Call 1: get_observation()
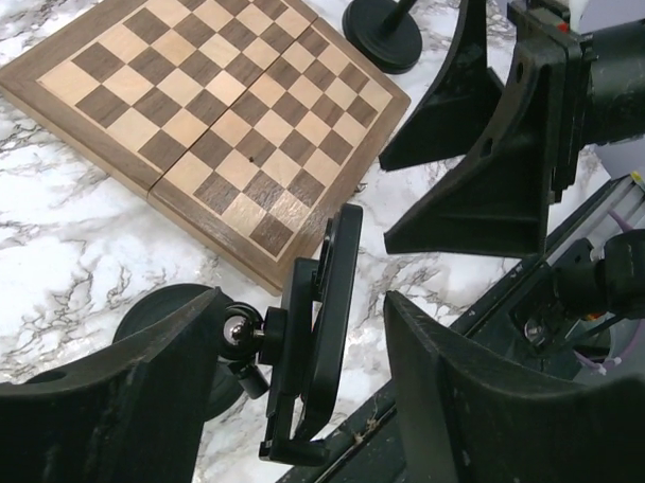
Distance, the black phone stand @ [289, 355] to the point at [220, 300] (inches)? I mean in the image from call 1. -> About 1.7 inches
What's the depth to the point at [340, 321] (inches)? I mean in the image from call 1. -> About 4.5 inches
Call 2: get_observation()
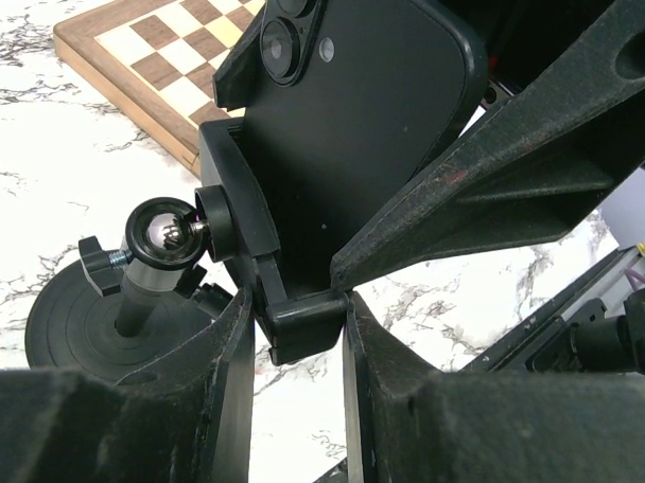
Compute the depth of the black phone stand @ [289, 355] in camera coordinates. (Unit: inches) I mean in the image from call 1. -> About 6.8 inches
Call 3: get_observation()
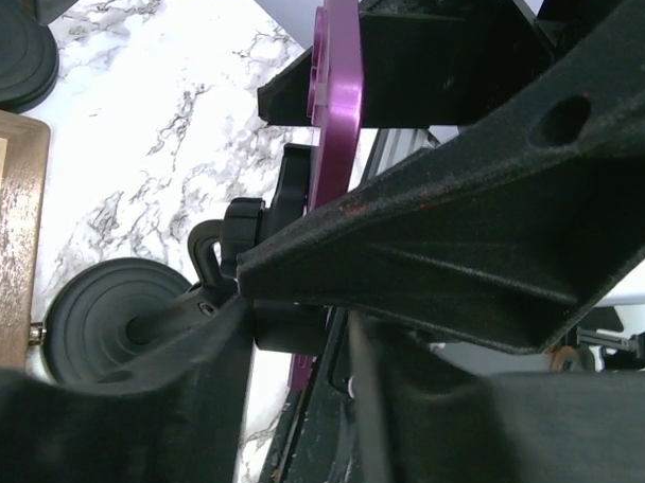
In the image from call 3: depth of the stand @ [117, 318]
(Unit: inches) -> About 11.3 inches
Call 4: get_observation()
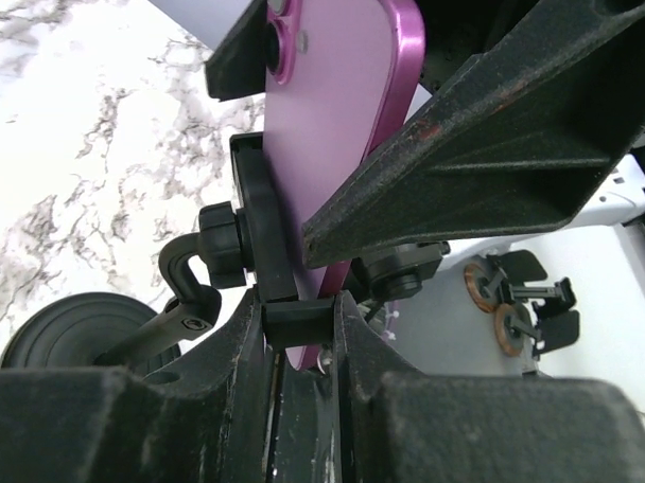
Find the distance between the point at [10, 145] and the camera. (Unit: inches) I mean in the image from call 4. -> About 12.0 inches
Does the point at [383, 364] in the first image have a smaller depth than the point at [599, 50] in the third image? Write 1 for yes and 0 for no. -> 0
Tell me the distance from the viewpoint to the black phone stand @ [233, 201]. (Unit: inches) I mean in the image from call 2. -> About 5.4 inches
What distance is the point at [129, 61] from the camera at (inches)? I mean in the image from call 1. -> About 14.4 inches
